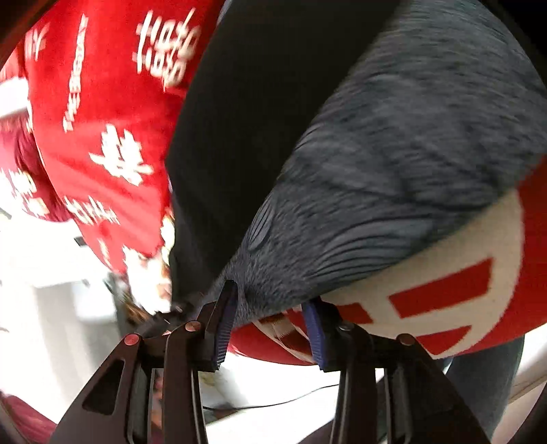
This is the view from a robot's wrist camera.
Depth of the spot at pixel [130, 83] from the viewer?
12.2 inches
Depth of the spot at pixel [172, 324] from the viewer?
8.6 inches
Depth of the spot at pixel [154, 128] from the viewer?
16.8 inches
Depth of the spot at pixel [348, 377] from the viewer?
2.0 inches
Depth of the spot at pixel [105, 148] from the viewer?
17.1 inches
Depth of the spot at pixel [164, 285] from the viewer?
39.9 inches
